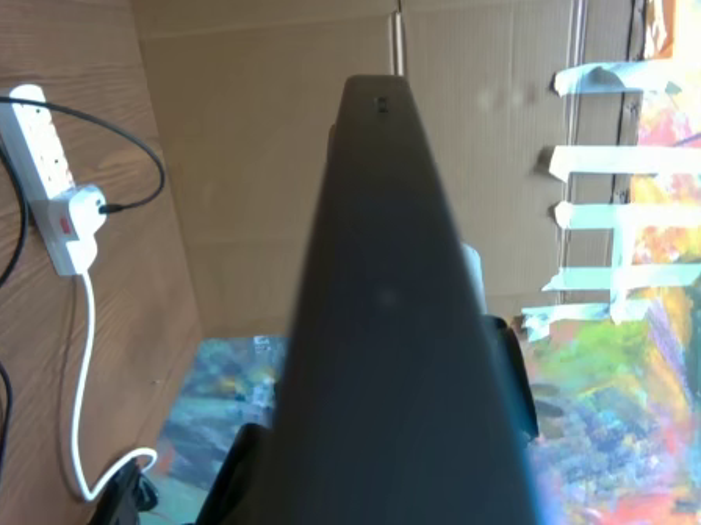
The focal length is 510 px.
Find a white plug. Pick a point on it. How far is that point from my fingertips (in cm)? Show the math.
Where the fingertips would meet: pixel (331, 424), depth ~ 9.5 cm
White plug: pixel (64, 203), depth ~ 52.2 cm
Ahead = object depth - fingertip depth = 52.2 - 9.5 = 42.7 cm
Right of the fingertips ~ -27.9 cm
Down from the fingertips ~ -7.6 cm
Straight-line distance = sqrt(ahead**2 + right**2 + down**2) = sqrt(42.7**2 + (-27.9)**2 + (-7.6)**2) = 51.6 cm
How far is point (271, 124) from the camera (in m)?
0.913
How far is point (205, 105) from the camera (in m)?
0.905
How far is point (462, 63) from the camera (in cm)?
86.9
